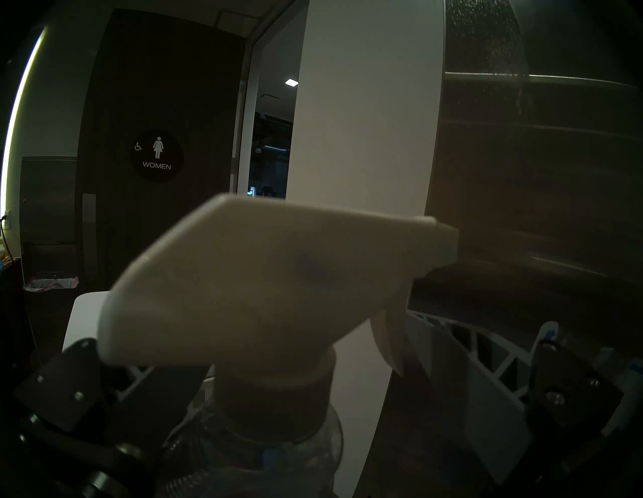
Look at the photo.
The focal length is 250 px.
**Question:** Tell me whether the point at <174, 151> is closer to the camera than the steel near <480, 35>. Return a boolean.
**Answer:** False

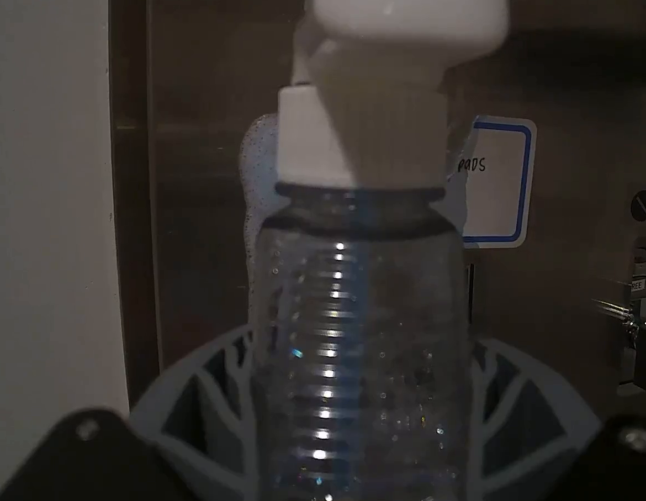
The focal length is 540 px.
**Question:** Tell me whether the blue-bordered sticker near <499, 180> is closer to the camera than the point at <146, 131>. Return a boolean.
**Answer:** False

